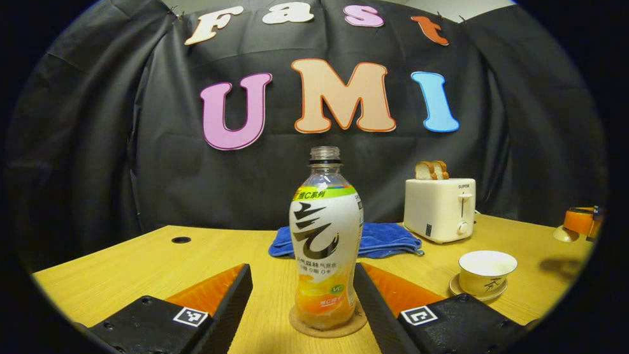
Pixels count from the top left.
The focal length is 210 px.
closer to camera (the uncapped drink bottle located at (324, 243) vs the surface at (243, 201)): The uncapped drink bottle located at (324, 243).
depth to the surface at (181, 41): 65.3 centimeters.
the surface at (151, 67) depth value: 57.6 centimeters.
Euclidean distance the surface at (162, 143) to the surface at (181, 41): 65.1 centimeters.
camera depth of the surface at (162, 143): 62.2 centimeters.
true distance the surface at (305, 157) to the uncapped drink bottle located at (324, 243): 56.2 centimeters.
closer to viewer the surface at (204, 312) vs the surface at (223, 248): The surface at (204, 312).
